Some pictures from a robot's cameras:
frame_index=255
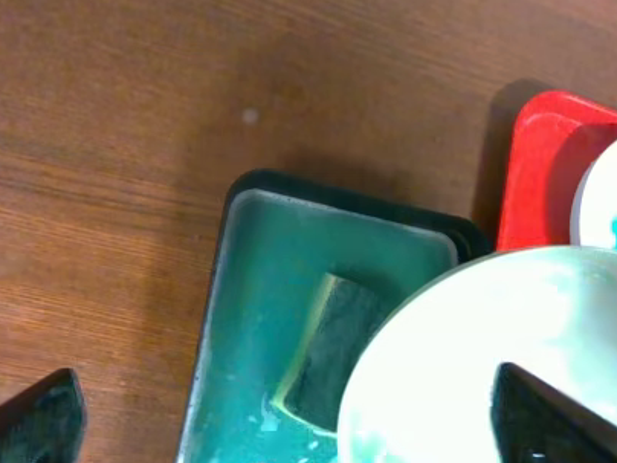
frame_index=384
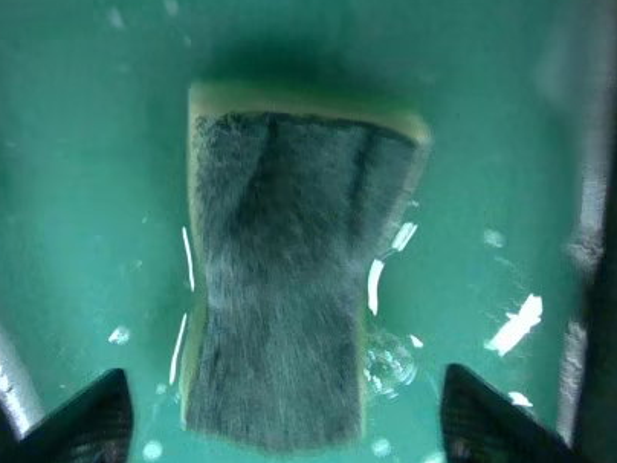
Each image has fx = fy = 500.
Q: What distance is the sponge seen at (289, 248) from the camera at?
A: approx. 11.6 centimeters
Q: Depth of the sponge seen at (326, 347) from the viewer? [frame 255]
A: approx. 33.2 centimeters
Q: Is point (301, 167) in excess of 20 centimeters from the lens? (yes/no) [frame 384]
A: no
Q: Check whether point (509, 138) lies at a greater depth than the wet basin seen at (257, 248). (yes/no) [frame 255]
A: yes
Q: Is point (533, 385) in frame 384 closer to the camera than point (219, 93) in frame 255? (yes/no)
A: yes
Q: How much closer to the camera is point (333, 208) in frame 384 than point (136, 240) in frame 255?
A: 20.3 centimeters
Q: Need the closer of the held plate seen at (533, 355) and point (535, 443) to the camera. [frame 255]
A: point (535, 443)
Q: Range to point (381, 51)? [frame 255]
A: approx. 38.9 centimeters
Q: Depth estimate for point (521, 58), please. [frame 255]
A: approx. 43.0 centimeters
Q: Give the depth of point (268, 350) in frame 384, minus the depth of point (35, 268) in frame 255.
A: -16.9 centimeters
